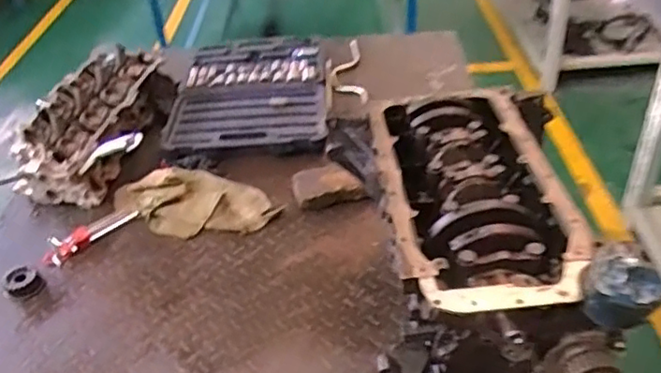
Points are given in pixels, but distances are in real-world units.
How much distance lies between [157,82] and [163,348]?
0.789 metres

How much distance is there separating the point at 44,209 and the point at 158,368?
48.8 centimetres

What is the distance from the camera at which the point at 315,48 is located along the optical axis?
166.0cm

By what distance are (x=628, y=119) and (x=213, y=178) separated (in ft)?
5.962

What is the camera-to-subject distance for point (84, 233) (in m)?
1.164

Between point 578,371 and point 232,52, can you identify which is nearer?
point 578,371

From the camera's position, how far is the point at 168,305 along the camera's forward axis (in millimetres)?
1029

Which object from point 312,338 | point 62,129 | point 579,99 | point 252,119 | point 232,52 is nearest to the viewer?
point 312,338

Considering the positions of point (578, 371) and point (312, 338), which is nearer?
point (578, 371)

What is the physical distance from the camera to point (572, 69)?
2713 mm

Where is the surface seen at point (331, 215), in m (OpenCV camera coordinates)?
(0.003, 0.056, 1.189)

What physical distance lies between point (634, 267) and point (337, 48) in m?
1.217

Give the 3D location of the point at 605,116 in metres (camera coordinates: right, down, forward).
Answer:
(1.093, -0.277, 2.400)

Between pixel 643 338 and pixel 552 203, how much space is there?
1092 mm

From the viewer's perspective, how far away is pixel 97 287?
1.062 meters

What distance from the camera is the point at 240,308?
40.01 inches

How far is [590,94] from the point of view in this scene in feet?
7.941

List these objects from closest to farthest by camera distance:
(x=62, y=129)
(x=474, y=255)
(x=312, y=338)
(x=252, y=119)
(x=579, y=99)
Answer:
(x=474, y=255) < (x=312, y=338) < (x=62, y=129) < (x=252, y=119) < (x=579, y=99)

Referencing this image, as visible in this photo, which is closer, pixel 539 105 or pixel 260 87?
pixel 539 105

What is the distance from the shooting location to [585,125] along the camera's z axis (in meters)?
2.443

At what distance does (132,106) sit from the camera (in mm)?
1390

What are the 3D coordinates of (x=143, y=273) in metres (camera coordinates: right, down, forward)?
(-0.337, 0.156, 1.088)

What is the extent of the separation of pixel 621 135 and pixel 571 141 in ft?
0.751
